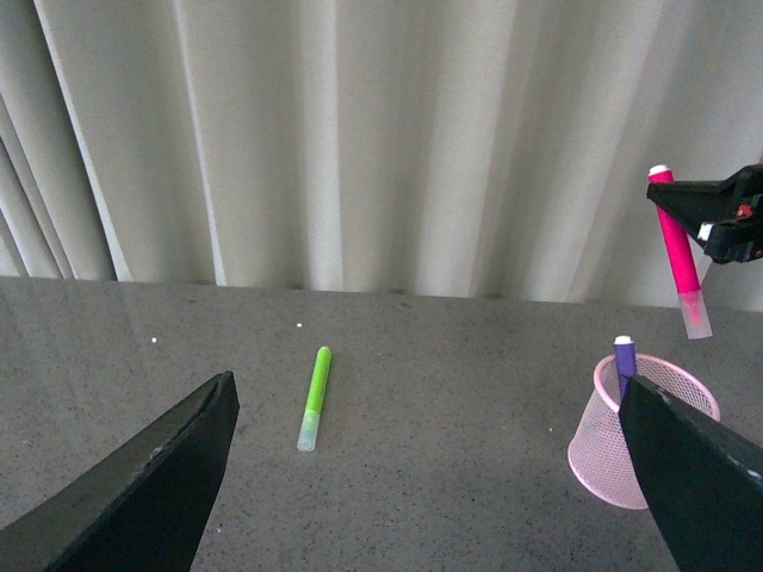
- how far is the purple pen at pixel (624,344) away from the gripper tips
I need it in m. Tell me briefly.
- 0.338 m away.
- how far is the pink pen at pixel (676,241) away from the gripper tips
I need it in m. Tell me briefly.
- 0.314 m away.
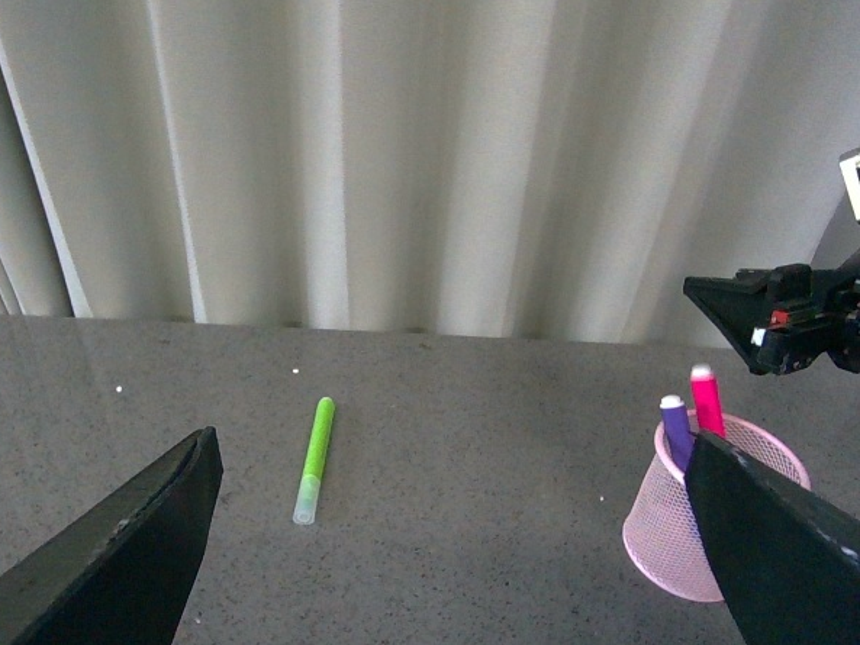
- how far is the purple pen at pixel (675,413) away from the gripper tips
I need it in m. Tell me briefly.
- 0.311 m away.
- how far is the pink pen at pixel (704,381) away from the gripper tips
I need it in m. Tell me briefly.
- 0.299 m away.
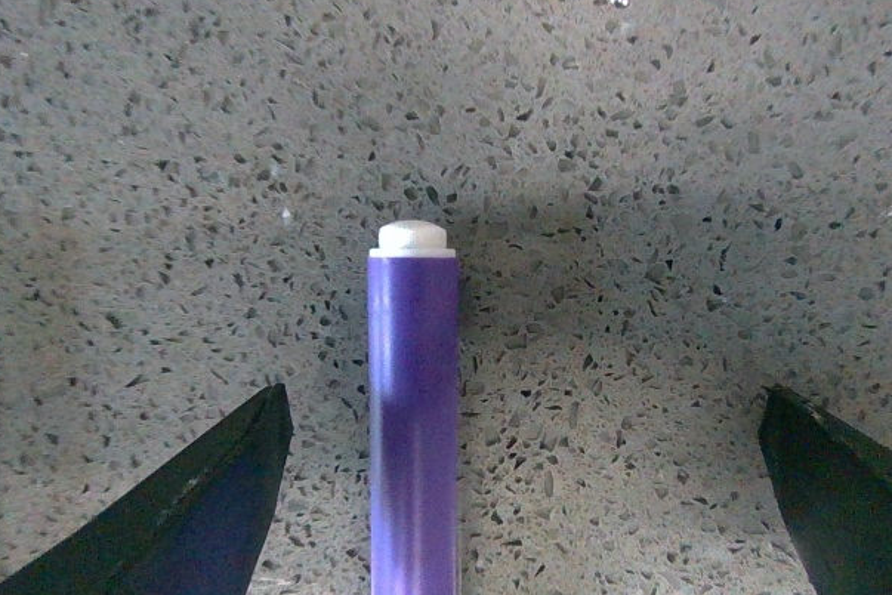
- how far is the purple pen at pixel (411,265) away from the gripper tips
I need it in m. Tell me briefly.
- 0.031 m away.
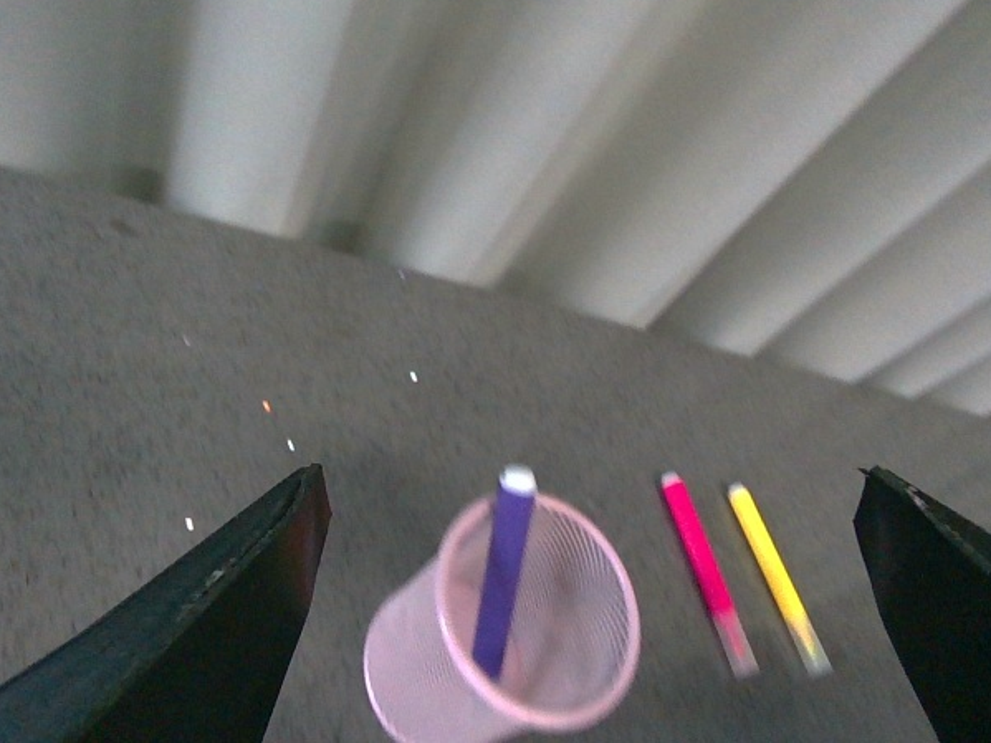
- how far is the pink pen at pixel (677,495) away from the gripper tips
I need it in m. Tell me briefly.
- 0.379 m away.
